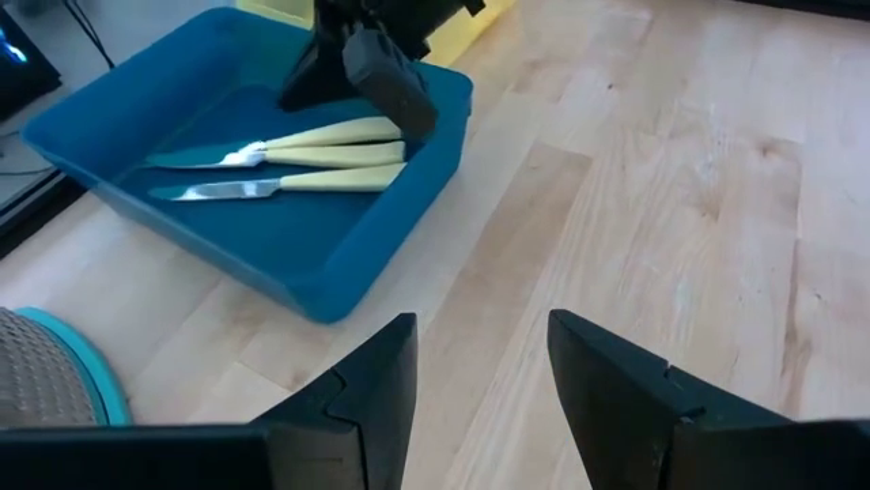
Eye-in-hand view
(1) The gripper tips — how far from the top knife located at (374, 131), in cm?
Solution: roughly 25.3 cm
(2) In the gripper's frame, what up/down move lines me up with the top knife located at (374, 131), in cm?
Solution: In the gripper's own frame, the vertical correction needed to align with the top knife located at (374, 131) is 2.6 cm up.
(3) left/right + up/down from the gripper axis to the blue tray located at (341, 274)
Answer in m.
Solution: It's 0.064 m left and 0.040 m down in the gripper's frame.
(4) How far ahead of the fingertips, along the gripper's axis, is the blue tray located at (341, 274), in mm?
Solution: It's 127 mm.
